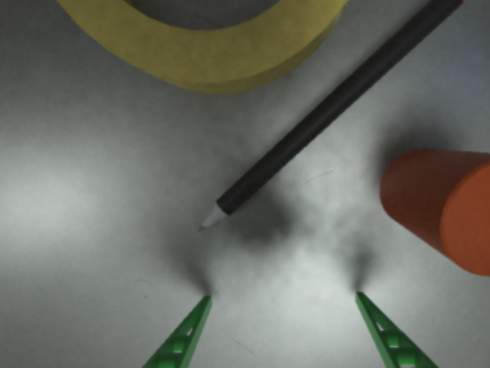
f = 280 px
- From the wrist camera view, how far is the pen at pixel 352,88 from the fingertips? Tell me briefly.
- Around 93 mm, I'd say.
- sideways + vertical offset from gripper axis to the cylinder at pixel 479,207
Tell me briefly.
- Roughly 50 mm to the right and 54 mm up.
